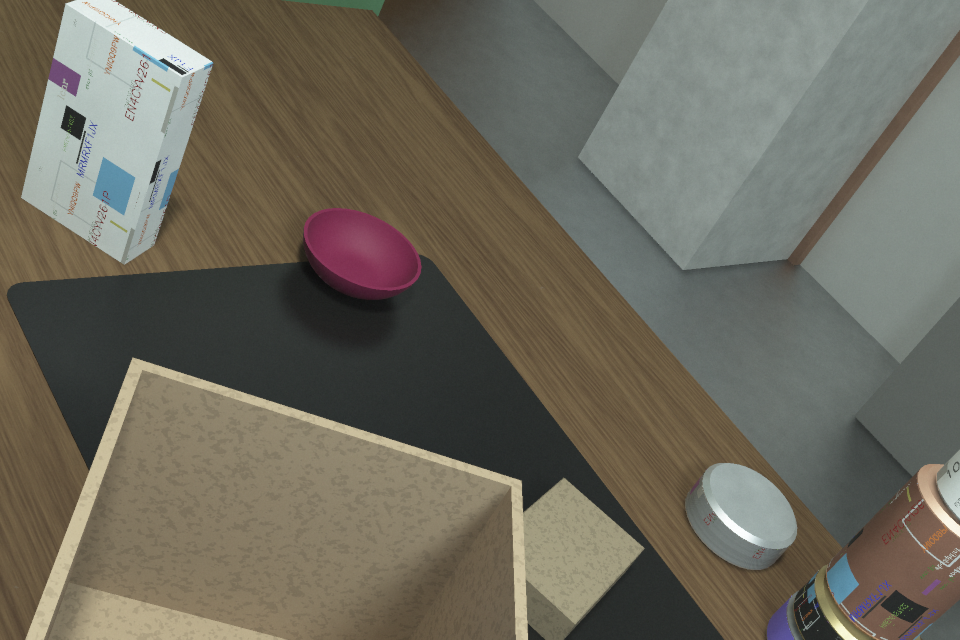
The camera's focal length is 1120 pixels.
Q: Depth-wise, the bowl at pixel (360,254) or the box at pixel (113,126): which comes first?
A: the box
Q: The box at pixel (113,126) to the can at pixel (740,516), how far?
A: 53.9 cm
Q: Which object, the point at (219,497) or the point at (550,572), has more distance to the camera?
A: the point at (550,572)
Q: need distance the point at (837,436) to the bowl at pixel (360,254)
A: 192.6 cm
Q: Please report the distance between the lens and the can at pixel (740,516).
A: 85.5 cm
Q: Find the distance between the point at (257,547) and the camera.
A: 59.3 cm
